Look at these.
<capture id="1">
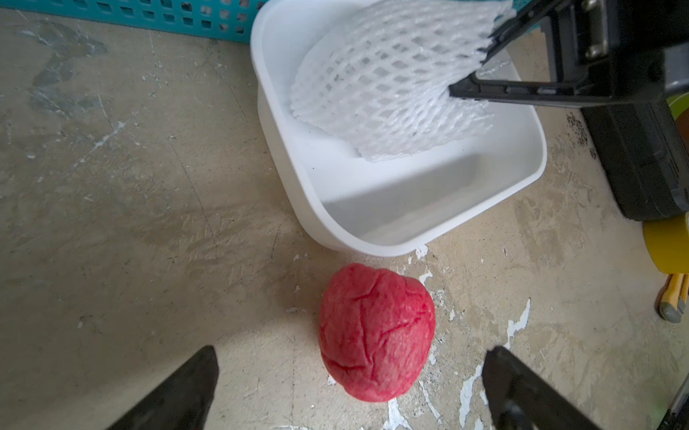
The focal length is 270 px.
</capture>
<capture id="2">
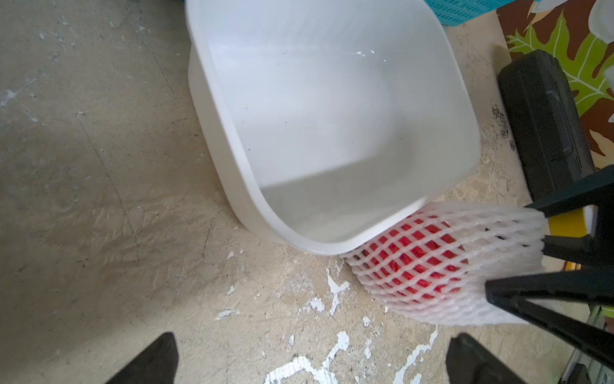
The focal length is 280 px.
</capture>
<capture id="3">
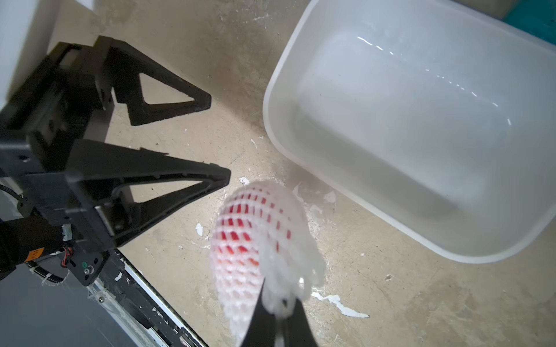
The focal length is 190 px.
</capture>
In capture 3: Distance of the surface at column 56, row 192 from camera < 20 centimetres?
Yes.
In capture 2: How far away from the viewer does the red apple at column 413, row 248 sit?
17.8 centimetres.
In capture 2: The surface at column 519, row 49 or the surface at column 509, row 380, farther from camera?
The surface at column 519, row 49.
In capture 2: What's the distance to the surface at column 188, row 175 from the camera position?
17.5 centimetres.
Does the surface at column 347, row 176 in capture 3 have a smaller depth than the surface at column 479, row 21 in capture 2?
Yes.
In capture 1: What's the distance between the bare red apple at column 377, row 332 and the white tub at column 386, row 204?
11.4 centimetres.
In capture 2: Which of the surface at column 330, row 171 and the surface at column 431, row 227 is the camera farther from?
The surface at column 330, row 171.
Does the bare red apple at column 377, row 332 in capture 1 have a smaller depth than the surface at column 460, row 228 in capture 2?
Yes.
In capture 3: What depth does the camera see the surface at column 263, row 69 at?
25.4 centimetres.
